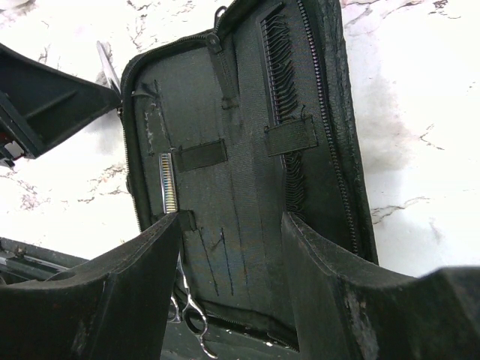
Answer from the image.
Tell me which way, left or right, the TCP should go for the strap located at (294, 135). right
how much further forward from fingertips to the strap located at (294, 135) ~0.047 metres
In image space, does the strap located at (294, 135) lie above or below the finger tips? above
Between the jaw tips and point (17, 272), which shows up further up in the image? the jaw tips
